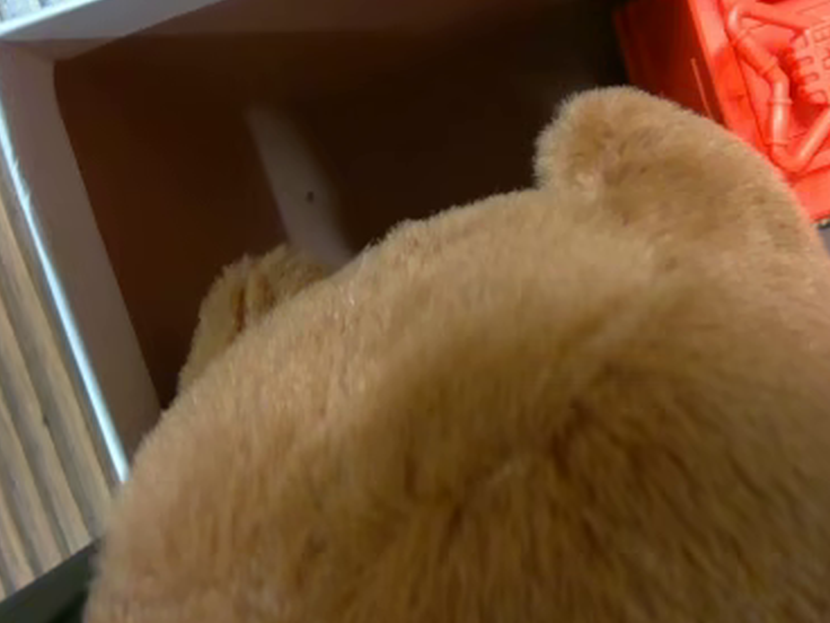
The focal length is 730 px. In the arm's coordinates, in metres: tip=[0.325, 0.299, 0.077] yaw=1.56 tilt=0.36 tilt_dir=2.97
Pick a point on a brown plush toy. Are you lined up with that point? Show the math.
Brown plush toy: pixel (517, 436)
Where the gripper would land: (494, 349)
Gap right in the image ~ -0.001 m
Gap up in the image ~ 0.021 m, after correcting for the viewing angle (in raw pixels, the point is below the landing spot)
Image right, in the arm's axes = (cos(yaw), sin(yaw)) = (cos(1.56), sin(1.56)) = (0.011, 1.000)
Image up, in the arm's axes = (-sin(yaw), cos(yaw)) = (-1.000, 0.011)
Move = gap right * image right + gap up * image up = -0.001 * (0.011, 1.000) + 0.021 * (-1.000, 0.011) = (-0.021, -0.001) m
New position = tip + move = (0.325, 0.299) + (-0.021, -0.001) = (0.304, 0.298) m
Length of the move = sqrt((-0.021)**2 + (-0.001)**2) = 0.021 m
Lined up (within 0.02 m)? 0.021 >= 0.02, so no
